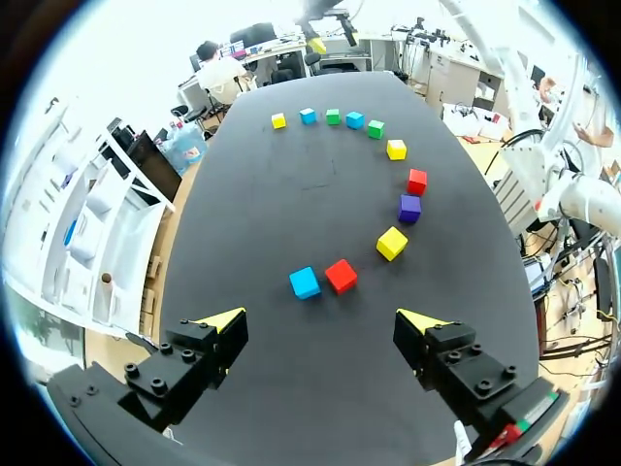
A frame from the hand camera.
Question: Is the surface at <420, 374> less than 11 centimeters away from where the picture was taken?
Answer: yes

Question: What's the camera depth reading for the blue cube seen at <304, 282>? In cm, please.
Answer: It's roughly 25.4 centimeters from the lens.

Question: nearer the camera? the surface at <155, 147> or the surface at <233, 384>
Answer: The surface at <233, 384> is closer to the camera.

